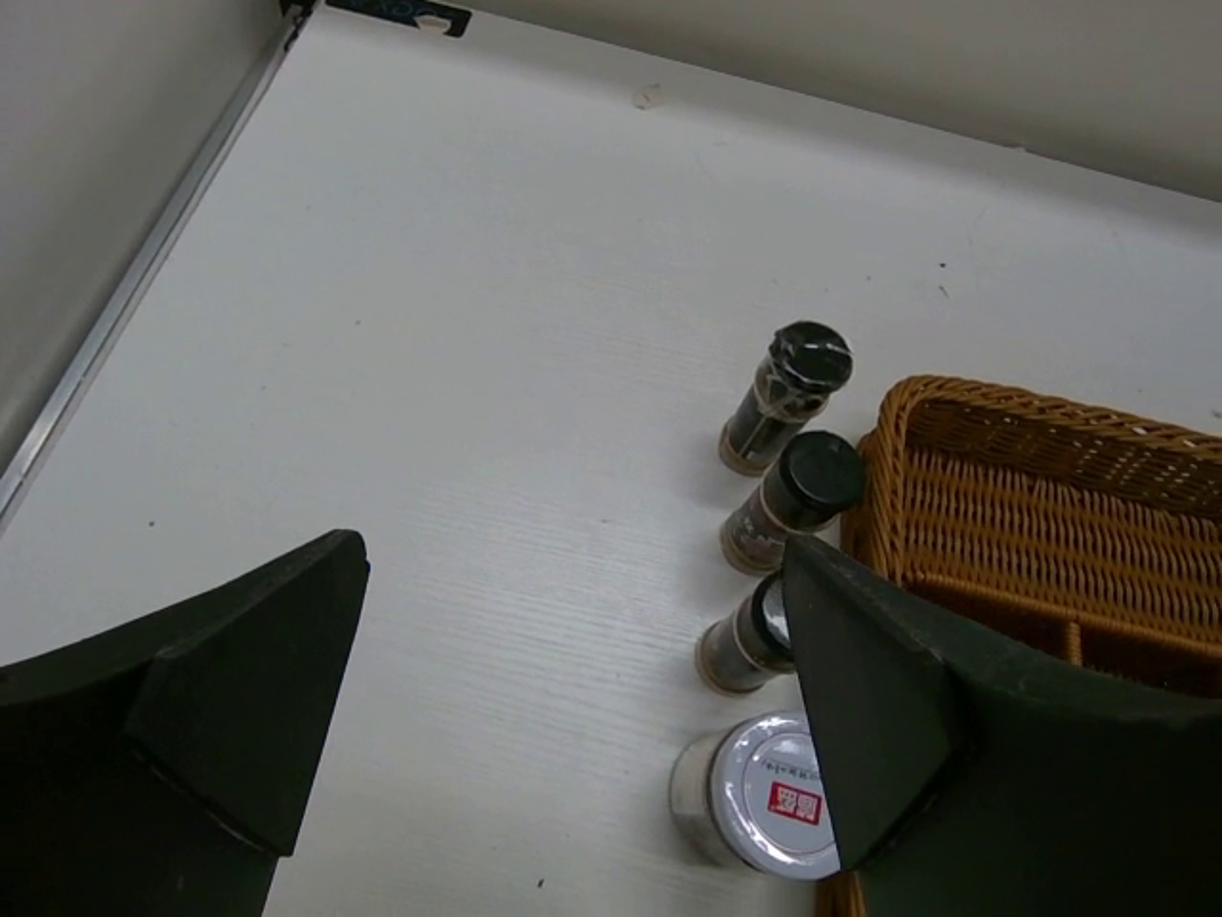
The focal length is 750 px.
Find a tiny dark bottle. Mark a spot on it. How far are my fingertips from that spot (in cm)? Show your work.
Where the fingertips would meet: at (569, 550), depth ≈ 14.9 cm
Tiny dark bottle: at (808, 363), depth ≈ 36.0 cm
Ahead = object depth − fingertip depth = 36.0 − 14.9 = 21.1 cm
Right of the fingertips ≈ 10.7 cm
Down from the fingertips ≈ -6.6 cm
Total distance = √(ahead² + right² + down²) = √(21.1² + 10.7² + (-6.6)²) = 24.6 cm
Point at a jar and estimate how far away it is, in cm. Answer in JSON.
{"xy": [749, 807], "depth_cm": 28.2}
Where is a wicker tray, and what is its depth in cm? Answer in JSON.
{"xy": [1058, 520], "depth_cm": 45.2}
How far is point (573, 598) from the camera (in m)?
0.404
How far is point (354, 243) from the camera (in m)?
0.488
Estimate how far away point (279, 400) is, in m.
0.434
